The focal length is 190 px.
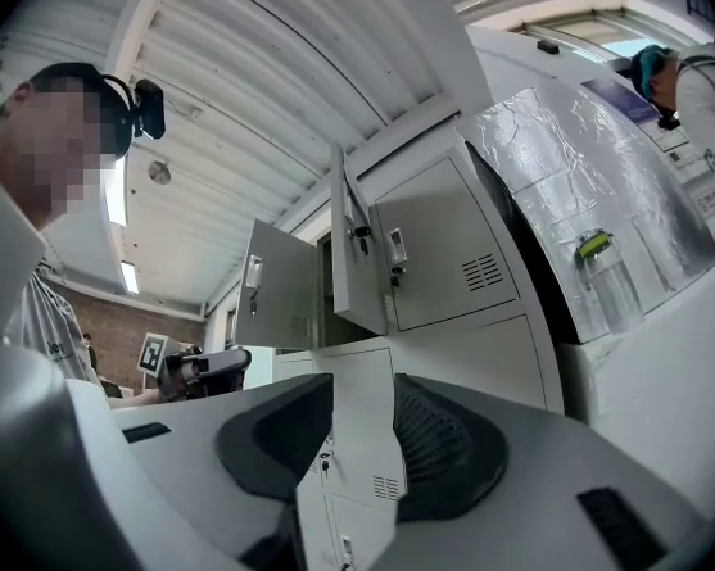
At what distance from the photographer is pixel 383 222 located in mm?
549

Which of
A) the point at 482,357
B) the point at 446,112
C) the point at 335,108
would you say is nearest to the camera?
the point at 482,357

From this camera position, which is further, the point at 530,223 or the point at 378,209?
the point at 378,209

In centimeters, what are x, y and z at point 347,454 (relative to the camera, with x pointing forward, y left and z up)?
(41.8, 2.9, -44.8)

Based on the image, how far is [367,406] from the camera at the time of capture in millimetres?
427

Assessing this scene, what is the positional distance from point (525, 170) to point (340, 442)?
2.732 feet

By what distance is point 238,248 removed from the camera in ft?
7.87

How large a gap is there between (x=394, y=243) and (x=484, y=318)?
0.29 m

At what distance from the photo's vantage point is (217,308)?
11.754ft

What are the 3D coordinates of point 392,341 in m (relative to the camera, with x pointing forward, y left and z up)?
(0.433, -0.079, -0.130)

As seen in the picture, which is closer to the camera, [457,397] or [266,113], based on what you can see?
[457,397]

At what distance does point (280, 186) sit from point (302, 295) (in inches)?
58.00

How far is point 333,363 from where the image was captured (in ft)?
1.76

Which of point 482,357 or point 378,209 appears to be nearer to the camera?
point 482,357

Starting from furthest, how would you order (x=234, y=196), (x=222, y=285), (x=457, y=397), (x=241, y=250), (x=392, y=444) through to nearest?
(x=222, y=285)
(x=241, y=250)
(x=234, y=196)
(x=392, y=444)
(x=457, y=397)

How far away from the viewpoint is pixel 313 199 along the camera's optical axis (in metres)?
1.61

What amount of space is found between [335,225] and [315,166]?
156.6 cm

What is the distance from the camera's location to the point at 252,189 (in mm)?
1605

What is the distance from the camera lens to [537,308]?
0.852 feet

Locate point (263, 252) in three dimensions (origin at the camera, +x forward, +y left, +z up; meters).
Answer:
(0.596, 0.307, 0.108)

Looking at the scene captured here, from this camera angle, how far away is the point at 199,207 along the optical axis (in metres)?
1.64

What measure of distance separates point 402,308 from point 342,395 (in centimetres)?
28.8

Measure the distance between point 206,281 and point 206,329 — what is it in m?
1.55
